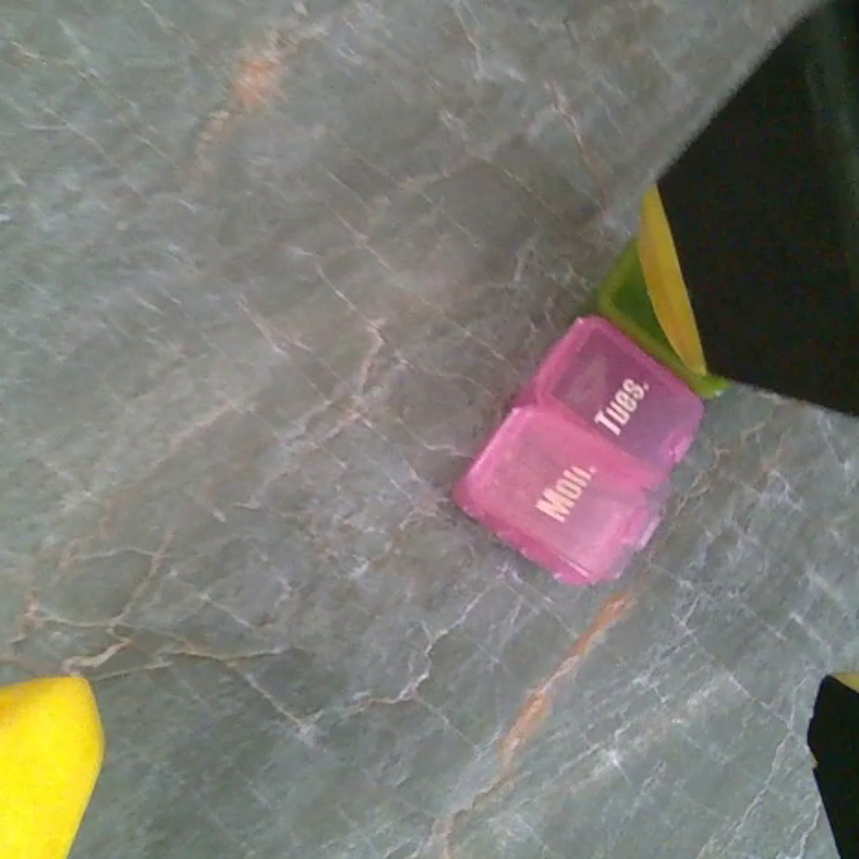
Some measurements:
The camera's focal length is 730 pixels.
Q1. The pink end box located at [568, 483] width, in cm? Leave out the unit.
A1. 4.2

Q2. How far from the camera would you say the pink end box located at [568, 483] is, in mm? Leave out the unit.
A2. 169

